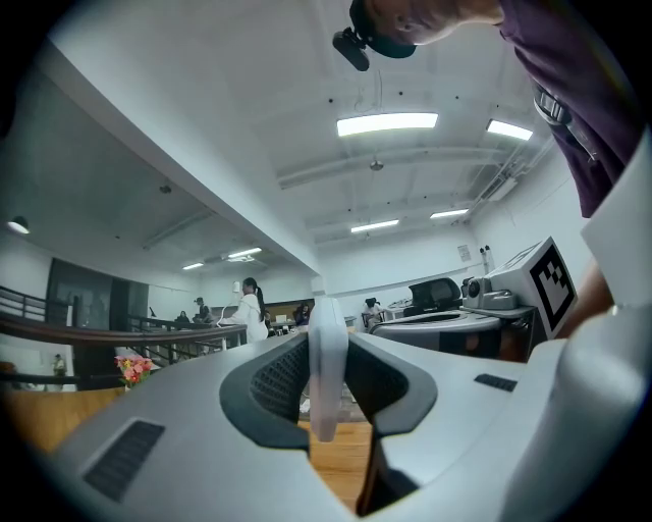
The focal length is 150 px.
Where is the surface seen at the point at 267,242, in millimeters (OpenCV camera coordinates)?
(-919, -266, 2333)

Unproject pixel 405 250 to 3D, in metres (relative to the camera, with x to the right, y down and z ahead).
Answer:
(2.809, -0.306, 5.035)

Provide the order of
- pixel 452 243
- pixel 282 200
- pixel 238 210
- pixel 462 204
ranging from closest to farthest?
pixel 238 210
pixel 282 200
pixel 462 204
pixel 452 243

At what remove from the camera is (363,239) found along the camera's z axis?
207.06 inches

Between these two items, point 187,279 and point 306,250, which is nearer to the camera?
point 306,250

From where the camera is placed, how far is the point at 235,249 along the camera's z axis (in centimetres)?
435.6

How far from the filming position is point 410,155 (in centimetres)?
251.6

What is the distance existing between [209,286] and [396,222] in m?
7.28

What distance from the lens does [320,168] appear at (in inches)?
107.12

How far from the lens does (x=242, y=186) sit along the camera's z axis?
175.8 cm

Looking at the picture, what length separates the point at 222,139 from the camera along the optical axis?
4.403 ft

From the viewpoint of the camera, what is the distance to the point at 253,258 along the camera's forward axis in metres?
4.97

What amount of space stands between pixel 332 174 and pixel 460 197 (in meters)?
4.07

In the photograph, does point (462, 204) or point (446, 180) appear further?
point (462, 204)

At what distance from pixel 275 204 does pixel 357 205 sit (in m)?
2.04

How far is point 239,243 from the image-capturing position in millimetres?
4119

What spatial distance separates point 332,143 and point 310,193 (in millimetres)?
1157

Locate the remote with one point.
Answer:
(327, 357)
